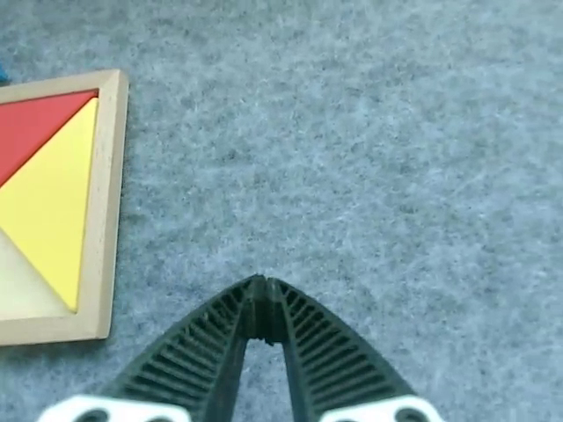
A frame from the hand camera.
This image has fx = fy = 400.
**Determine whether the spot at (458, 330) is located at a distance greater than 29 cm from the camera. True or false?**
False.

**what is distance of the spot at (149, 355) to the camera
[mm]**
88 mm.

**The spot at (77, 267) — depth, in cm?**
15.6 cm.

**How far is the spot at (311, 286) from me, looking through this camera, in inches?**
6.0 in.

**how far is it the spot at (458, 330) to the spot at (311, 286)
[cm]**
5.4 cm.

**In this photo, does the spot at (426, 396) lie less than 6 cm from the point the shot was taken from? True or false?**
False.

